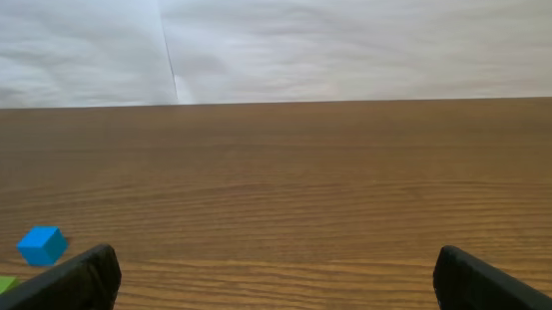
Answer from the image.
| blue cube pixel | 41,244 |
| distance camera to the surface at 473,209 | 36 cm |
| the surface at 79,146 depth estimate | 52 cm |
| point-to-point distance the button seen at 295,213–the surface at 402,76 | not found |
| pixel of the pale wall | 357,39 |
